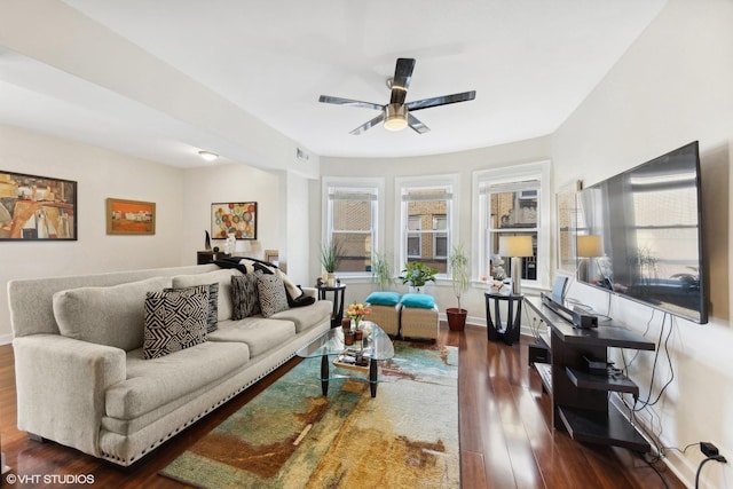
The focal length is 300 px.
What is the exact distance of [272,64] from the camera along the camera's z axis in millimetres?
2400

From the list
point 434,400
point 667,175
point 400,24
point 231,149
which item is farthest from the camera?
point 231,149

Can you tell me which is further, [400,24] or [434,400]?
[434,400]

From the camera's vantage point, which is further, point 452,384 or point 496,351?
point 496,351

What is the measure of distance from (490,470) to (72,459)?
2372 millimetres

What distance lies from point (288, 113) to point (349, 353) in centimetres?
264

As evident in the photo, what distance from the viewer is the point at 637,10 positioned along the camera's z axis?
5.92ft

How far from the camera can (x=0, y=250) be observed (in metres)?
3.47

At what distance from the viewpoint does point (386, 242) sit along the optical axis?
5.02m

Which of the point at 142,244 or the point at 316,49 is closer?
the point at 316,49

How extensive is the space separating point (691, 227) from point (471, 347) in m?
2.52

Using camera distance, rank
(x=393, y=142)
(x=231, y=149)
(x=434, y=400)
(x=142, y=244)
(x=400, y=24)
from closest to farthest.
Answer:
(x=400, y=24)
(x=434, y=400)
(x=231, y=149)
(x=393, y=142)
(x=142, y=244)

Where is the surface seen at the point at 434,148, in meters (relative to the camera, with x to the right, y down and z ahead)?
(1.03, -1.45, 4.45)

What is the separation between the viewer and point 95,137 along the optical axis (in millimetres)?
3965

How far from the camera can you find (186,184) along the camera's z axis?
5.63 meters

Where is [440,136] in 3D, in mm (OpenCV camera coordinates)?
(985, -1436, 3945)

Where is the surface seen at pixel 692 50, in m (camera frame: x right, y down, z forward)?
(1.75, -1.04, 1.58)

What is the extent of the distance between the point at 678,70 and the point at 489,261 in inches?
120

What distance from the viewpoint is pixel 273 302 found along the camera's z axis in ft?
10.4

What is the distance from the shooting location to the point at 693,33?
158 centimetres

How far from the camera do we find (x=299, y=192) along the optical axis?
470cm

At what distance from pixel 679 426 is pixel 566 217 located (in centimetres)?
205

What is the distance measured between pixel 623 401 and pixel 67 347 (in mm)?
3685
